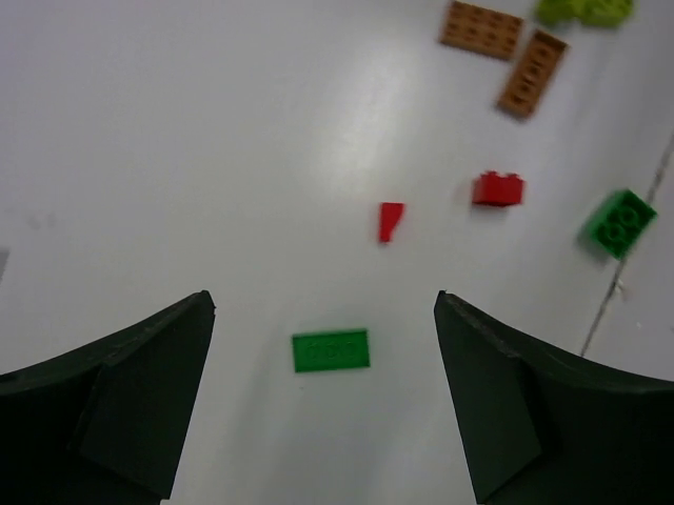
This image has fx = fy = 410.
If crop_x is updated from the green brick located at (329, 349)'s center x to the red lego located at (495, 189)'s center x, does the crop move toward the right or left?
Right
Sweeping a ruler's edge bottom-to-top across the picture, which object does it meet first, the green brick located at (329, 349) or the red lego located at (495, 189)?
The green brick
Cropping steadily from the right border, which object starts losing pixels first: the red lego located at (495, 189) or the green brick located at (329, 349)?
The red lego
